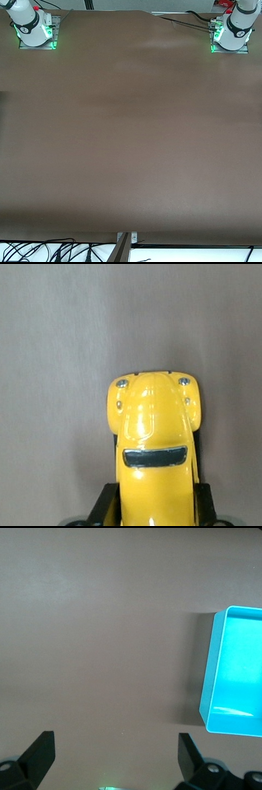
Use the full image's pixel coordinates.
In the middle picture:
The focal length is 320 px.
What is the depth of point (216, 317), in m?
0.171
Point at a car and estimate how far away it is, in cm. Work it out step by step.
Location: (156, 463)
Opposite edges: (117, 474), (197, 469)
Apparent size = sqrt((197 - 117)^2 + (474 - 469)^2) = 80 px
Real size ≈ 3.8 cm
Distance from the camera = focal length * real size / apparent size = 320 * 3.8 / 80 = 15.2 cm
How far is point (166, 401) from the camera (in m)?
0.150
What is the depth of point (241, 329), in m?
0.173
